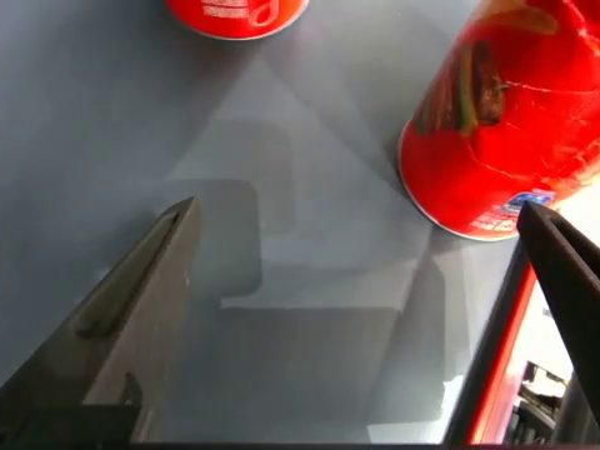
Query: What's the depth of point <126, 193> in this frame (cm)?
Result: Point <126, 193> sits about 16.6 centimetres away.
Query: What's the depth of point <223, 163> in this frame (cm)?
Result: Point <223, 163> sits about 17.0 centimetres away.
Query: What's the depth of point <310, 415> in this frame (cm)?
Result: Point <310, 415> sits about 13.8 centimetres away.
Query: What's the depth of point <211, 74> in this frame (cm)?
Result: Point <211, 74> sits about 18.4 centimetres away.
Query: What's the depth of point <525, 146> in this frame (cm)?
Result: Point <525, 146> sits about 10.4 centimetres away.
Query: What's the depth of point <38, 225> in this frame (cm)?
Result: Point <38, 225> sits about 16.2 centimetres away.
